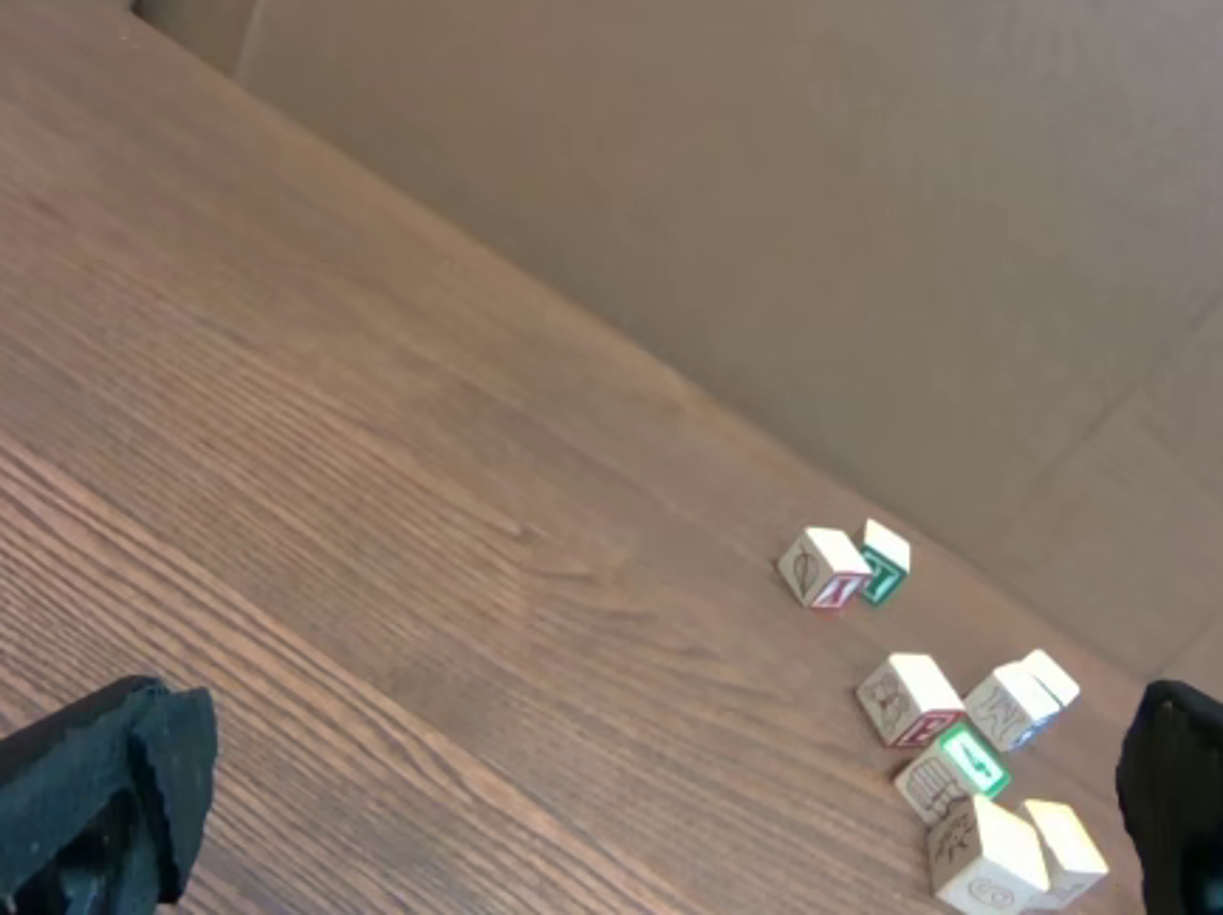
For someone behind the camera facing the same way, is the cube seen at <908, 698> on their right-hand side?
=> Yes
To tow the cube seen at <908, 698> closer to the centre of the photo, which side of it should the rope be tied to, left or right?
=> Left
